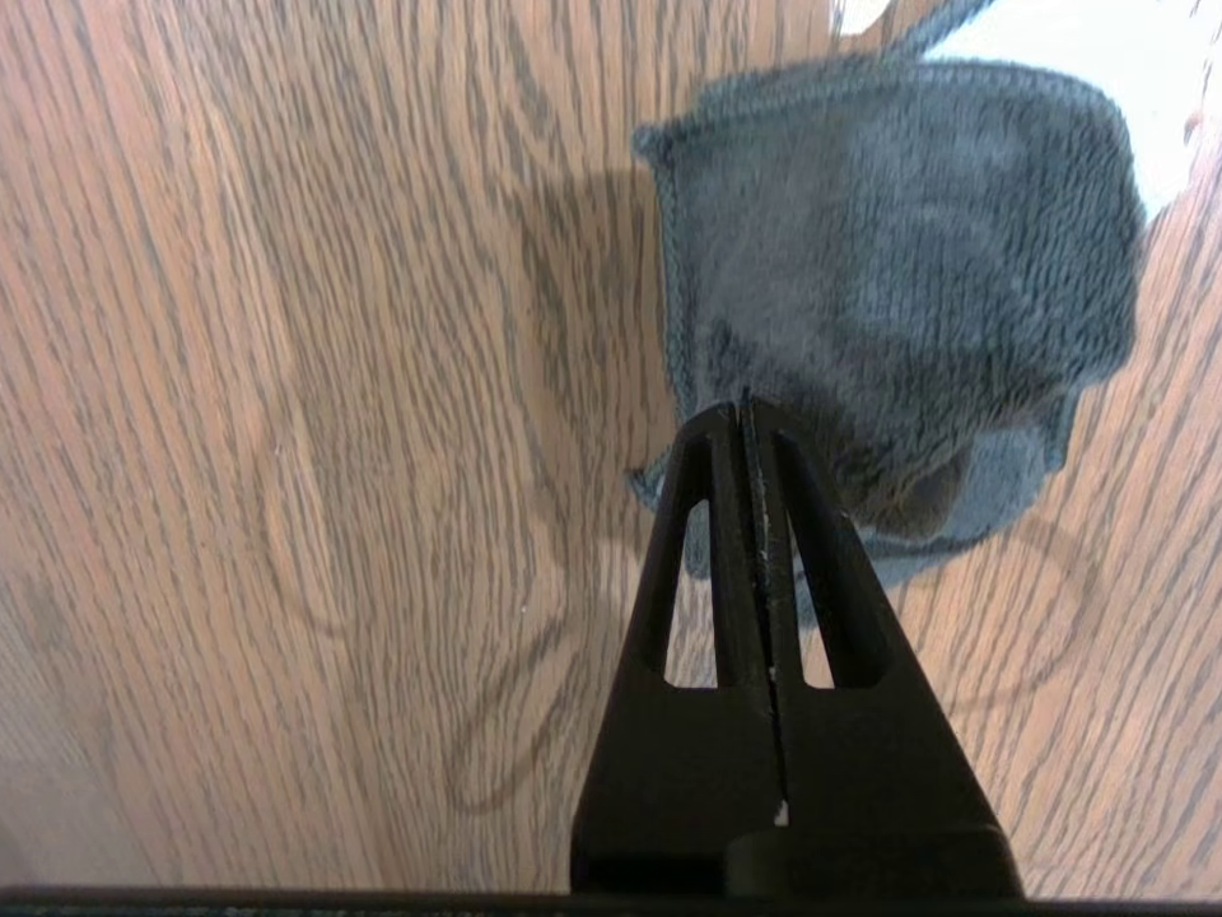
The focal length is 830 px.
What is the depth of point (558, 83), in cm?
18.4
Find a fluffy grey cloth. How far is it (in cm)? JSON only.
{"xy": [803, 180], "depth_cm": 16.6}
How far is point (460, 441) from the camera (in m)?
0.23
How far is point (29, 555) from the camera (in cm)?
27.2
